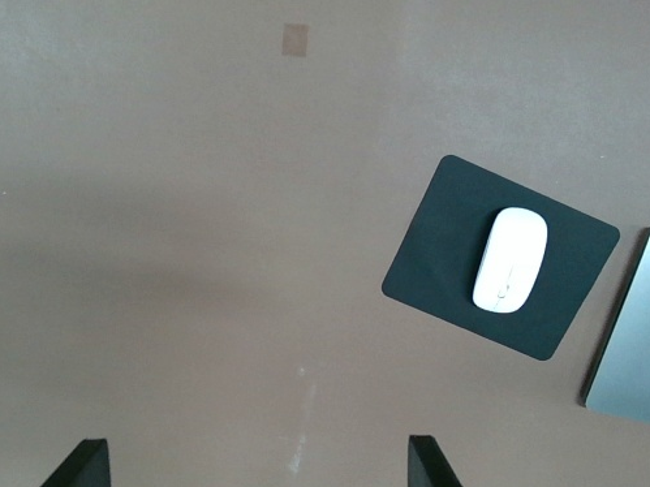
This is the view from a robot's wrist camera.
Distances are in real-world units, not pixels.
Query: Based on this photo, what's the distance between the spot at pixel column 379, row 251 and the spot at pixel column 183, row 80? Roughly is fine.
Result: 27 centimeters
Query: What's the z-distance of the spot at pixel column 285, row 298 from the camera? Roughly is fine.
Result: 55 centimeters
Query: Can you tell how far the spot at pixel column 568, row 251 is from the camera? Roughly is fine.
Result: 55 centimeters
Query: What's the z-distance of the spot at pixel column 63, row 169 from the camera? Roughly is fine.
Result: 52 centimeters
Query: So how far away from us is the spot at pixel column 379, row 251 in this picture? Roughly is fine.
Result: 54 centimeters
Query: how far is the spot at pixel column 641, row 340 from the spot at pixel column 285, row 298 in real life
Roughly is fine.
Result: 39 centimeters
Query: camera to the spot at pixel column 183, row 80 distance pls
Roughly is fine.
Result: 50 centimeters
